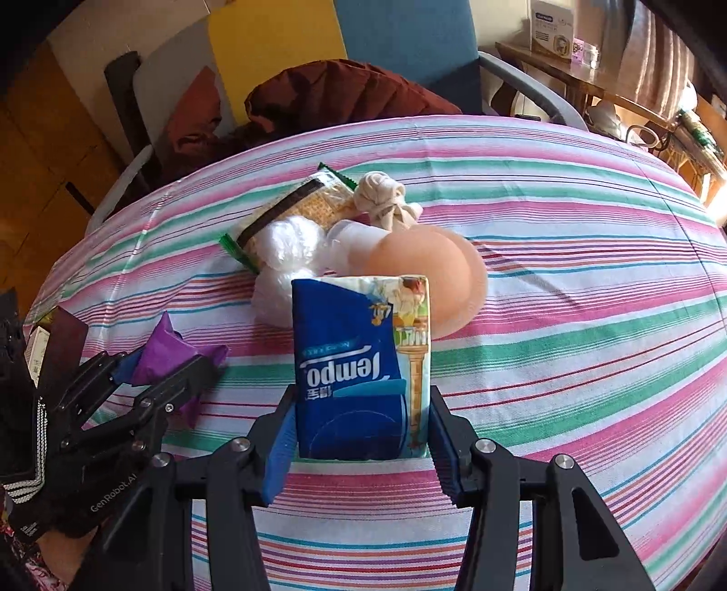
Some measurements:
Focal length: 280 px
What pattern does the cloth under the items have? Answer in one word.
Striped

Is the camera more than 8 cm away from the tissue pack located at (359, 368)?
Yes

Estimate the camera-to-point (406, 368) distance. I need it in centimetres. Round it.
Its depth is about 10 cm.

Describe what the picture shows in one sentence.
A black gripper holds an upside-down blue Tempo pack over a striped cloth with a few small items on it, while another gripper at the left holds something purple.

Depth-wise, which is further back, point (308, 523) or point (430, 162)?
The farther one is point (430, 162).

